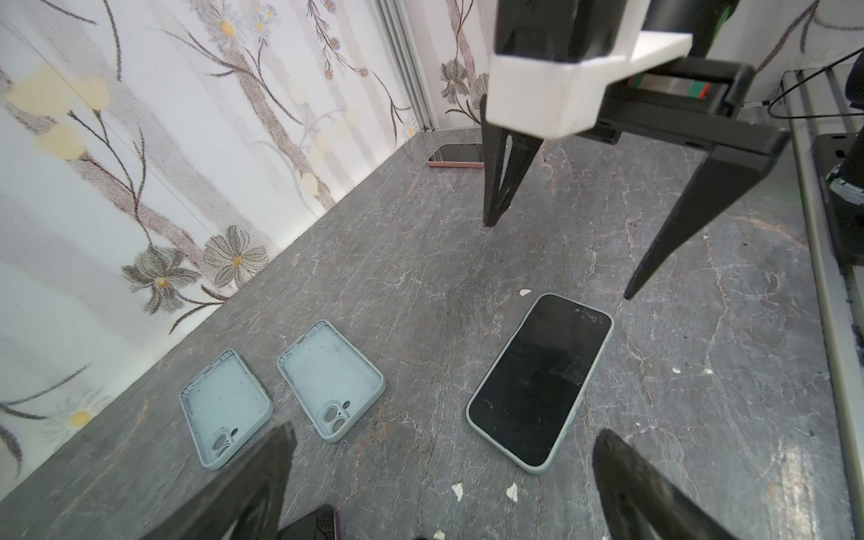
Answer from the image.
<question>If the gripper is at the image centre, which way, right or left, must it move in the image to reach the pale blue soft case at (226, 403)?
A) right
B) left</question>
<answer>B</answer>
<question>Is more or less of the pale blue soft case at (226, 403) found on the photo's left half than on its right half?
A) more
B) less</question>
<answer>A</answer>
